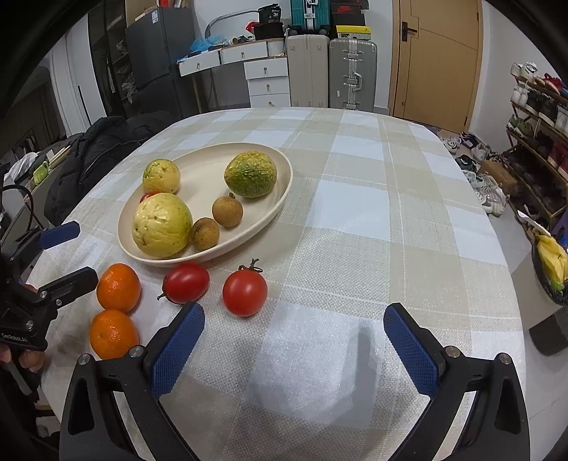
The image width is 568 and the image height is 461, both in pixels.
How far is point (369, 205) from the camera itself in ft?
0.710

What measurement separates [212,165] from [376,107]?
2254 millimetres

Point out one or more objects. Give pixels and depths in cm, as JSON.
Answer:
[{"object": "counter", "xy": [355, 213], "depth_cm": 21.0}]

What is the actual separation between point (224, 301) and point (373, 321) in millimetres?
102

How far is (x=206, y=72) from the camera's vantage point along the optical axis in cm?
165.7

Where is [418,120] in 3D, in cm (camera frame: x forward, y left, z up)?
(187.4, -141.3, 142.7)

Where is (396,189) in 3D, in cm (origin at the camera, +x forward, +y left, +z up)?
(23.5, -12.3, 6.7)

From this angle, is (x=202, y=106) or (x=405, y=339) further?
(x=202, y=106)

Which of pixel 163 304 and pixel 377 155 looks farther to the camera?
pixel 377 155

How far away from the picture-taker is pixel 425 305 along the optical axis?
0.141 metres

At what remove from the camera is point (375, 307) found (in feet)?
0.475

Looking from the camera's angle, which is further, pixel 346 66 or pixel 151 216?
pixel 346 66

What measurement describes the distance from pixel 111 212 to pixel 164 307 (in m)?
0.228

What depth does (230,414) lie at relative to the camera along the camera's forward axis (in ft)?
0.329

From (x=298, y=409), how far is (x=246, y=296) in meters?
0.079

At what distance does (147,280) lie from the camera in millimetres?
165

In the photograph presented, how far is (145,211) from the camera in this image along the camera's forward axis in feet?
0.467

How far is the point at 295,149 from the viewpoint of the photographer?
31.0 cm
